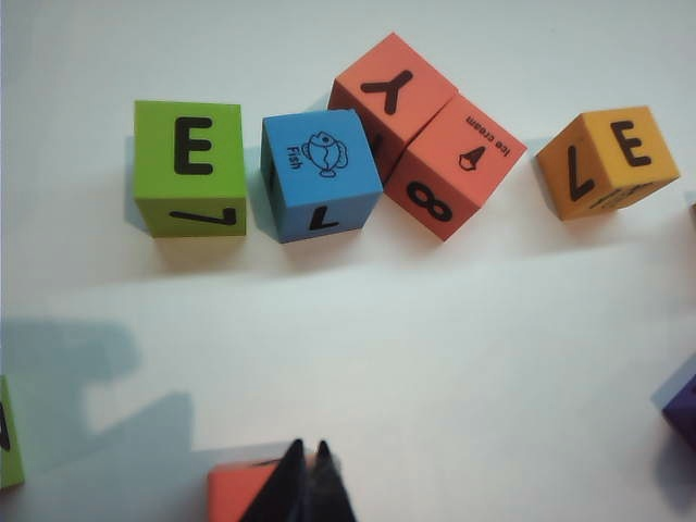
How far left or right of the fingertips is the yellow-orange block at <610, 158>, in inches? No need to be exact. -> right 6
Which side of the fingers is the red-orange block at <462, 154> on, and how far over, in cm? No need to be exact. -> right 6
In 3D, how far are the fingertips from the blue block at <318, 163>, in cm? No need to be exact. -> 17
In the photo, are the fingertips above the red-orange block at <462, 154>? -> No.
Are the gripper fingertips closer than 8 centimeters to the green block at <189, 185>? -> No.
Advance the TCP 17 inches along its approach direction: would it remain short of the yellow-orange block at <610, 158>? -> No.
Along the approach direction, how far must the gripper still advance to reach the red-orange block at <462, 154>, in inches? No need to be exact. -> 8
